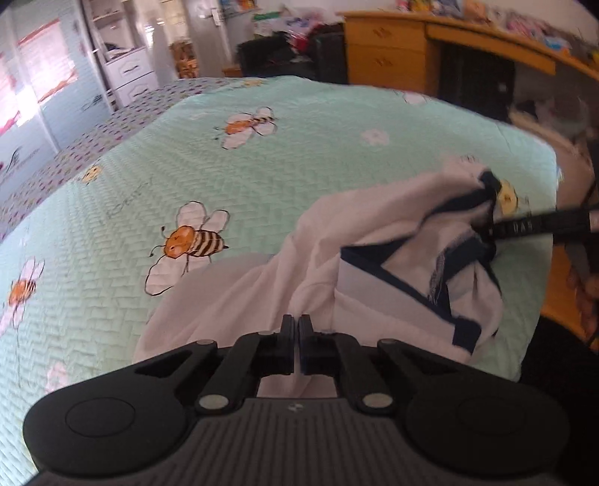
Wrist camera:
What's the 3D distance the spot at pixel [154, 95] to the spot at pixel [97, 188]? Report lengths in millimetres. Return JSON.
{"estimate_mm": 915}
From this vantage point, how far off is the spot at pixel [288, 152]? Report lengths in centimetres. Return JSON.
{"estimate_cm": 42.7}
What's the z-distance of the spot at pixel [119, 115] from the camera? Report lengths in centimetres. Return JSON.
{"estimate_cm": 103.2}
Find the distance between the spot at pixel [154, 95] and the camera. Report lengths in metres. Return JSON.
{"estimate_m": 1.102}
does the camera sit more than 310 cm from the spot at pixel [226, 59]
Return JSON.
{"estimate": false}
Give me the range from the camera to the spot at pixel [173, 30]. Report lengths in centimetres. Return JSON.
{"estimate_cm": 223.7}
